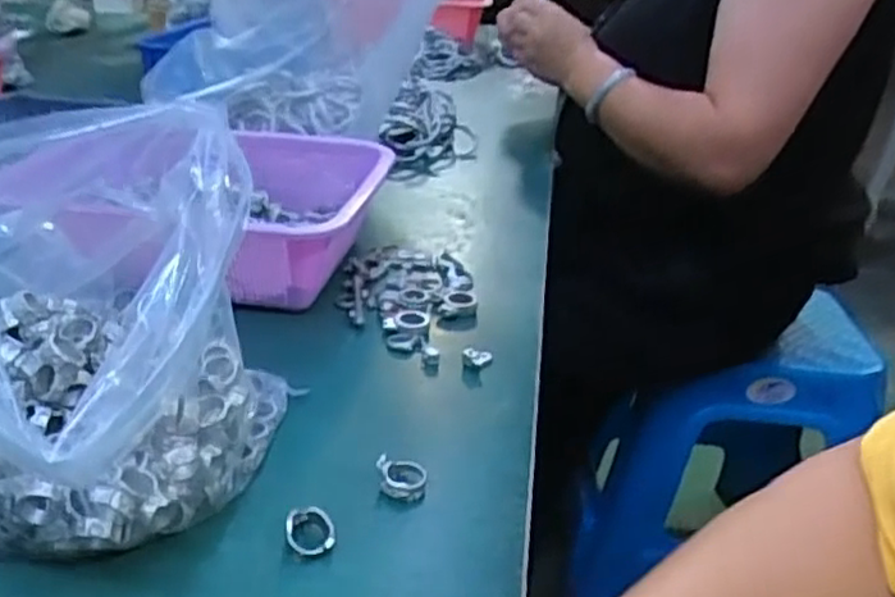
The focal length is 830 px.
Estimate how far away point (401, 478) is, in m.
0.457
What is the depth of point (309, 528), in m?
0.415
